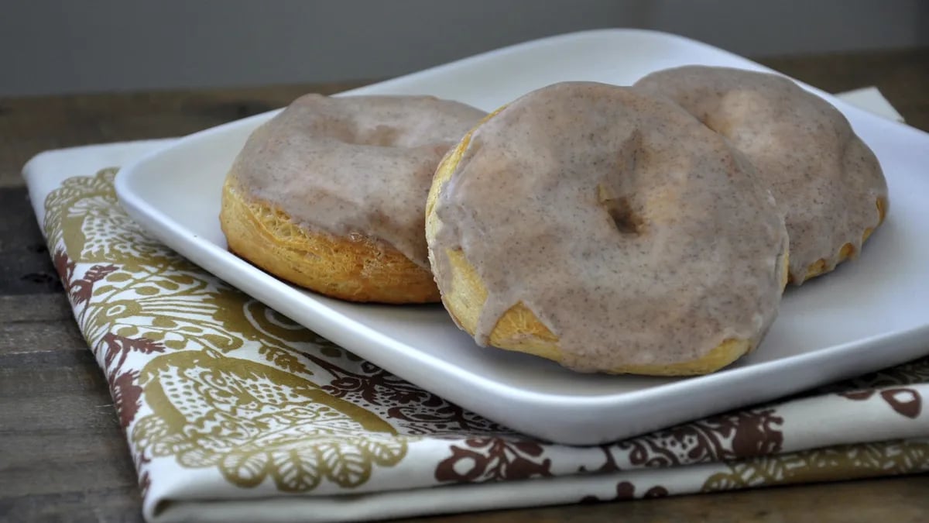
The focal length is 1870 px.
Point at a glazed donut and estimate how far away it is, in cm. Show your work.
Location: (605, 235)
Edge pixels: (432, 190), (783, 280)
Apparent size = sqrt((783 - 432)^2 + (280 - 190)^2) = 362 px
Physical size ≈ 8.8 cm
Depth = focal length * physical size / apparent size = 1870 * 8.8 / 362 = 45.5 cm
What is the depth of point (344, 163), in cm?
50.6
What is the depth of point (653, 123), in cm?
47.4
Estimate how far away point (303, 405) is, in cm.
46.3
